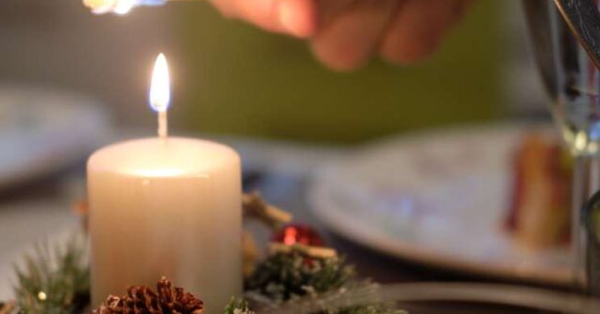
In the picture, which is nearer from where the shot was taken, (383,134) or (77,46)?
(383,134)

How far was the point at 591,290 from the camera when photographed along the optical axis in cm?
31

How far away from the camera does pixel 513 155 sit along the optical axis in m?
0.97

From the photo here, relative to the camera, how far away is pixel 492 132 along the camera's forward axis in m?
1.05

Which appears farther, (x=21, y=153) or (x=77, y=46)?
(x=77, y=46)

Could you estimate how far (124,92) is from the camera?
10.0ft

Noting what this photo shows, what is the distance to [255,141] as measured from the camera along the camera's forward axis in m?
1.05

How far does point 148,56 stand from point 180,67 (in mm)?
497

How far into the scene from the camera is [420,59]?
0.61 metres

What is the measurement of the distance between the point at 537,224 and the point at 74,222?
1.16 ft

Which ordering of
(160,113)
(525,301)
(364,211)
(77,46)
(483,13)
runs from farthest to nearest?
1. (77,46)
2. (483,13)
3. (364,211)
4. (160,113)
5. (525,301)

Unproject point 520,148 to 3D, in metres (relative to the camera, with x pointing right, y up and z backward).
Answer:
(0.20, 0.01, -0.97)

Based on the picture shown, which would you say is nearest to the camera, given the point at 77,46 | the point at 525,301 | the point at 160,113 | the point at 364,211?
the point at 525,301

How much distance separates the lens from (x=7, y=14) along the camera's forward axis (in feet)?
10.3

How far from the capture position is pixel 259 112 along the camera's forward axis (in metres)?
2.34

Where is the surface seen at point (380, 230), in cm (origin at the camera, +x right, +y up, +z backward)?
(6, -5, -73)

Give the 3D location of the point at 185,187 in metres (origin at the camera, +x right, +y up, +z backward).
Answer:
(-0.04, -0.01, -0.39)

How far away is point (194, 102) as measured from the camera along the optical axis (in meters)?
2.35

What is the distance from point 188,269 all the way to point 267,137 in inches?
74.2

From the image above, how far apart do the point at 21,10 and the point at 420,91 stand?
144 cm

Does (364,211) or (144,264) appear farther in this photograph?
(364,211)

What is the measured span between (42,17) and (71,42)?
0.39 feet

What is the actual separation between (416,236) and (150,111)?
2016 millimetres
